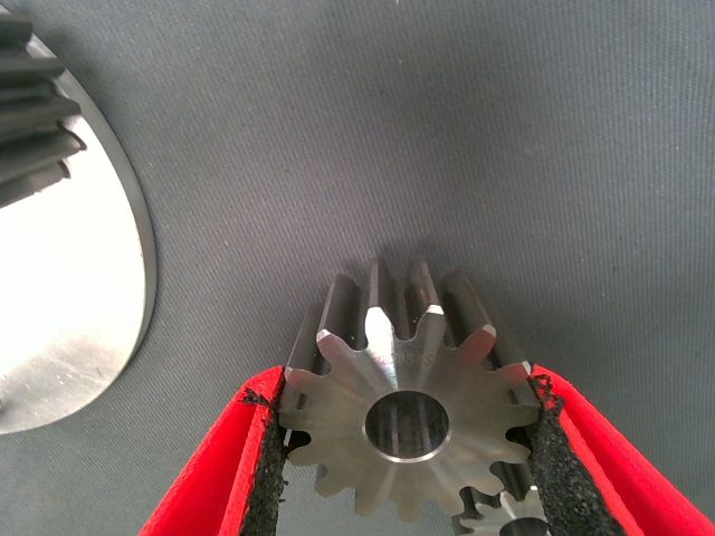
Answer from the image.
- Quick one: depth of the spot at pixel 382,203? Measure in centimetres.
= 10.3
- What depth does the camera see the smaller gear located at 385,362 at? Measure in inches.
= 2.9
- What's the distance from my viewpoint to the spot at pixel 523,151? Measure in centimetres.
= 9.7
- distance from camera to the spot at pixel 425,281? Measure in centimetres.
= 8.4
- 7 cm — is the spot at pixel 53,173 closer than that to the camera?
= No.
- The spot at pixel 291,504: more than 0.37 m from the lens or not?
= No.
